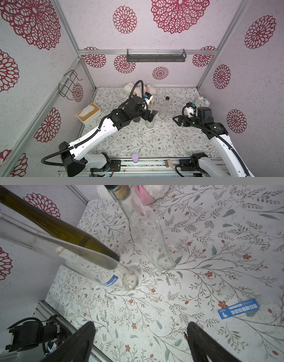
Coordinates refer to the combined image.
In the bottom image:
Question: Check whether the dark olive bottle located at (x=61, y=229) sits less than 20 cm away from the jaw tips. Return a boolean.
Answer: false

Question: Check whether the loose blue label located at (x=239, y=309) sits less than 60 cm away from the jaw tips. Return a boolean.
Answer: true

